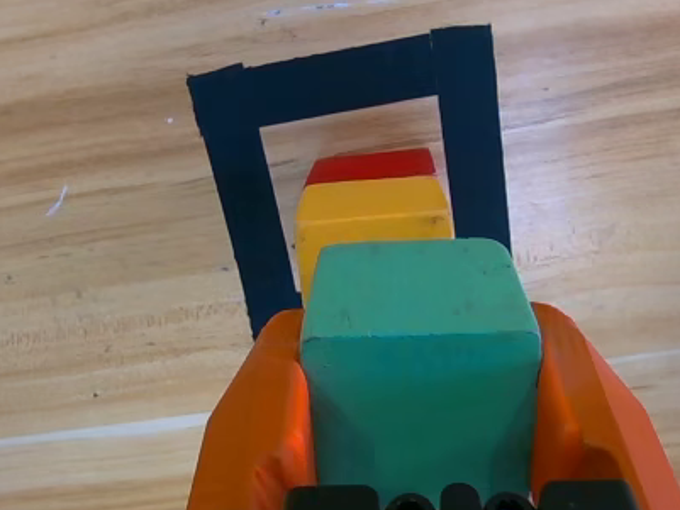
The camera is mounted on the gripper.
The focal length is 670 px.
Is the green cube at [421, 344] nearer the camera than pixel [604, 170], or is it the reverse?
The green cube at [421, 344]
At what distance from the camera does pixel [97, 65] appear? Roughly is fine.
23 cm
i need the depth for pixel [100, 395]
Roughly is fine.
28 cm
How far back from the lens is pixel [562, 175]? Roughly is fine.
23 cm
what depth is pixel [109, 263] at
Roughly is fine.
26 cm
